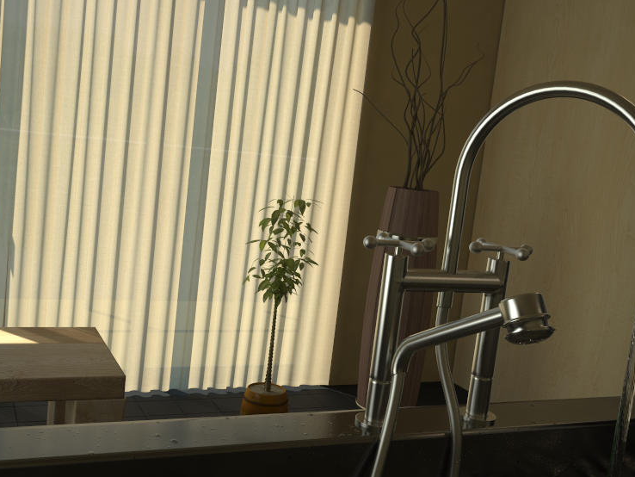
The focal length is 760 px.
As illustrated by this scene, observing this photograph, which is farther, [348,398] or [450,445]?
[348,398]

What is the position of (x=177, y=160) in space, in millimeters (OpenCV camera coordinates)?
(-557, -310, 3015)

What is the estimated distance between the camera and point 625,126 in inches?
116

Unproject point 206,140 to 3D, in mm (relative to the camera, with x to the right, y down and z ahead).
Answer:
(-443, -391, 3035)

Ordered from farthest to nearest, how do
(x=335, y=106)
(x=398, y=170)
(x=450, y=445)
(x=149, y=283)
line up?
(x=398, y=170) > (x=335, y=106) > (x=149, y=283) > (x=450, y=445)

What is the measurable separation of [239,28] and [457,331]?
2.37 metres

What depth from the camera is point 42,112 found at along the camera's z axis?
2.77 metres

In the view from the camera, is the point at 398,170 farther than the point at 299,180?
Yes

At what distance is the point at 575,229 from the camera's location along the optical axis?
10.3 feet

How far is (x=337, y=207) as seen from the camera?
132 inches

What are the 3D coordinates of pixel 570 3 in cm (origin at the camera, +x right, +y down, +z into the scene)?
(104, -97, 322)

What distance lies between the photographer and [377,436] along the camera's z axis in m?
0.96

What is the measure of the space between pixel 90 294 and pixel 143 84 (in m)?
0.84

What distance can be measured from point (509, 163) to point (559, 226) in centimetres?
43

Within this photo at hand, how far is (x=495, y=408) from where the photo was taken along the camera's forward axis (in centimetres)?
113

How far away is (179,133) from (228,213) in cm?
39

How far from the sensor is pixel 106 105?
2858 mm

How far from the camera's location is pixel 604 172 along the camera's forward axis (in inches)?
119

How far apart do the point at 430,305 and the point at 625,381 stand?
1860mm

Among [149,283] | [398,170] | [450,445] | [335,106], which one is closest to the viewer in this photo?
[450,445]

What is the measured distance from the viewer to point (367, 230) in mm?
3478

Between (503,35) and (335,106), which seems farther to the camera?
(503,35)

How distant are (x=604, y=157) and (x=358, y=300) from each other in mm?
1210
